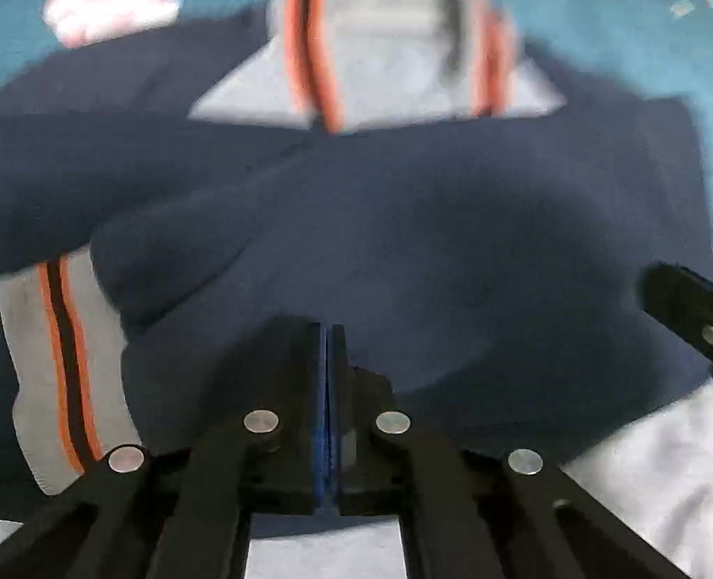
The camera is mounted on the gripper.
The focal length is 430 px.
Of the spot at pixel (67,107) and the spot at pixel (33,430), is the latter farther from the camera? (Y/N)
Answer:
N
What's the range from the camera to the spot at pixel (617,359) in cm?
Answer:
16.5 cm
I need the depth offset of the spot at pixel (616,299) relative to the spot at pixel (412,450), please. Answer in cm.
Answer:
9.6 cm
